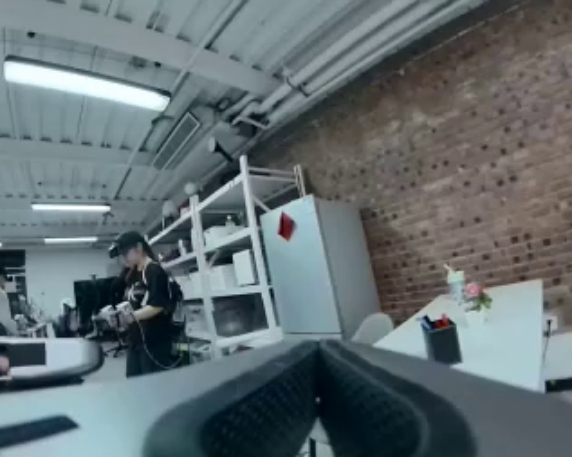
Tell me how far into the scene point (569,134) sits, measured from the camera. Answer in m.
That's 1.01 m.

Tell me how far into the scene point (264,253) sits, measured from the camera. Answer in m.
That's 2.04 m.

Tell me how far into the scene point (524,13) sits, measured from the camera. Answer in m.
That's 1.05 m.

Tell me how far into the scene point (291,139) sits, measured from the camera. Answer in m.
That's 2.68 m.

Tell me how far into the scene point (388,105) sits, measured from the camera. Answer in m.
That's 1.87 m.

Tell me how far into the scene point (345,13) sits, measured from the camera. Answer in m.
That's 1.77 m.

